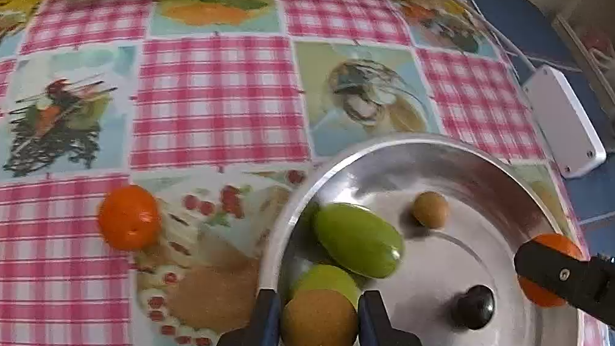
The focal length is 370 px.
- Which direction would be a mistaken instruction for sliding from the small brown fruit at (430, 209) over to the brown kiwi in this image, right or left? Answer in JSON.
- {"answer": "right"}
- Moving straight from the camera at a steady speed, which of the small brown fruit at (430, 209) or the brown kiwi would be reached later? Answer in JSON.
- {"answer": "the small brown fruit"}
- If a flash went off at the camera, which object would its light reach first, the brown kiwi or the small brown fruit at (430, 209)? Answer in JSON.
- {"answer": "the brown kiwi"}
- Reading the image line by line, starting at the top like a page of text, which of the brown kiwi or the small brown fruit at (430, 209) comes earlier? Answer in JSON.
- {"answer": "the small brown fruit"}
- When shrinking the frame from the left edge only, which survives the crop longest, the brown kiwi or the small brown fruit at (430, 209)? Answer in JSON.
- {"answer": "the small brown fruit"}
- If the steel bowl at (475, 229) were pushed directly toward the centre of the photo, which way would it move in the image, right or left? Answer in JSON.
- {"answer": "left"}
